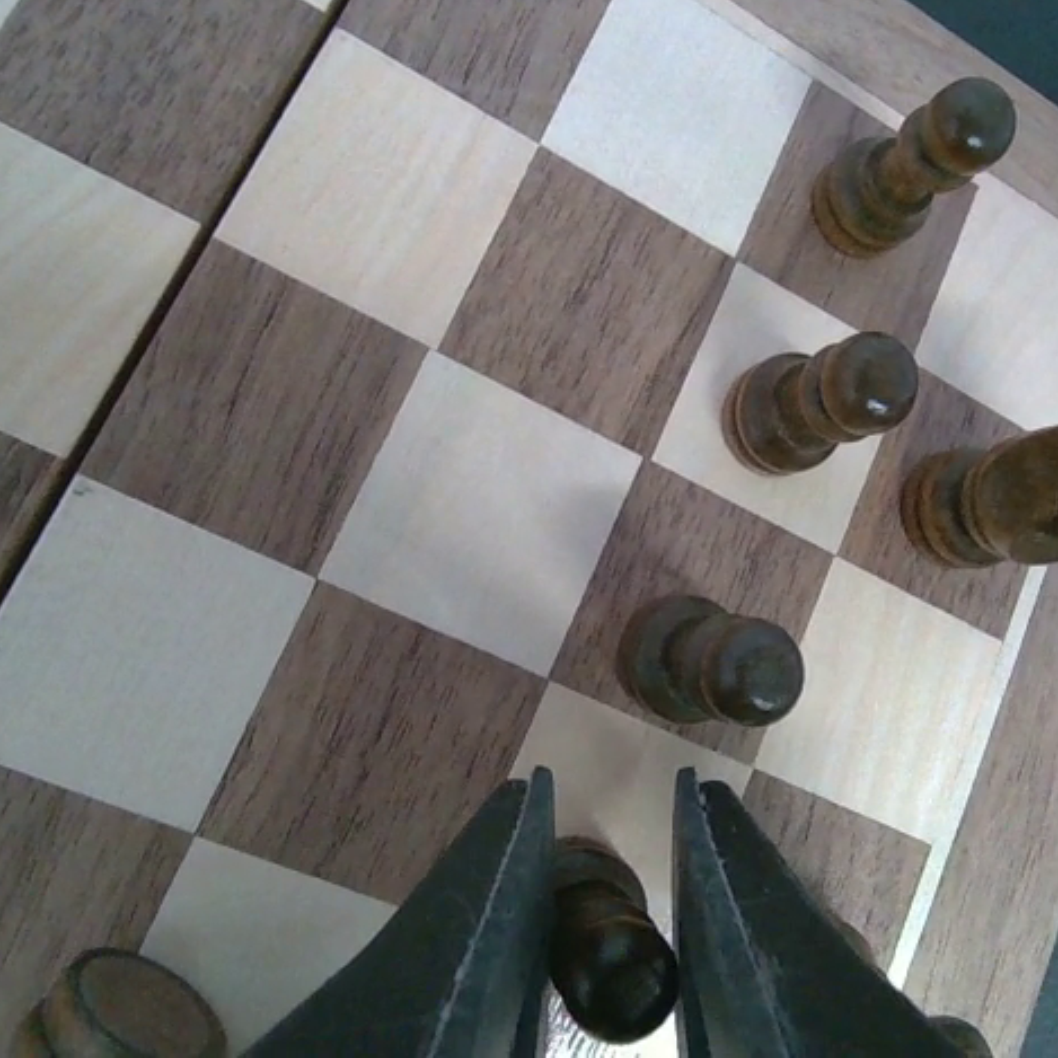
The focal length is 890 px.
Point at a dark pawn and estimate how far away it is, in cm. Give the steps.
Pixel: (874, 190)
Edges: (828, 238), (998, 86)
Apparent size = sqrt((998 - 828)^2 + (238 - 86)^2) = 228 px
Actual size: about 2.8 cm
Depth = focal length * actual size / apparent size = 890 * 2.8 / 228 = 10.9 cm
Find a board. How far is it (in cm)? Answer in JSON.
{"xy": [328, 307], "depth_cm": 10.4}
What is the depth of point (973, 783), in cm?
12.5
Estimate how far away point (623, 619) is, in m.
0.11
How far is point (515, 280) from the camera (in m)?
0.11
